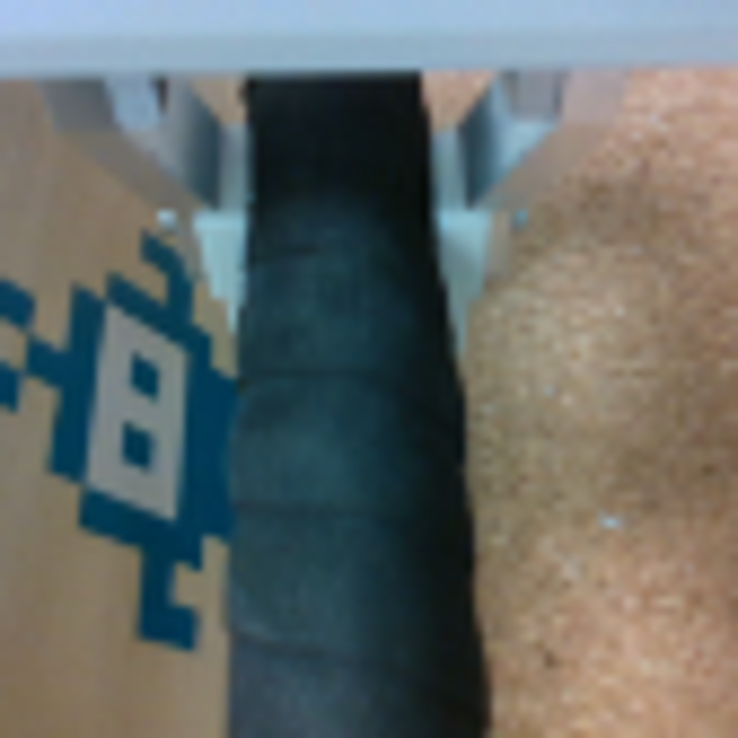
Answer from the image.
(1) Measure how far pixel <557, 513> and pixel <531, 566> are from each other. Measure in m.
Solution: about 0.016m
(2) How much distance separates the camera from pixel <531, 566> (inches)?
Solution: about 9.8in
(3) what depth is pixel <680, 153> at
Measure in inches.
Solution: about 10.7in
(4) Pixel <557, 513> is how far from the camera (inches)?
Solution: about 9.9in
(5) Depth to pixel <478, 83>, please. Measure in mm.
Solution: about 278mm
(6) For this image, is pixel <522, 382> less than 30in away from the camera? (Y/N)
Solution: Y
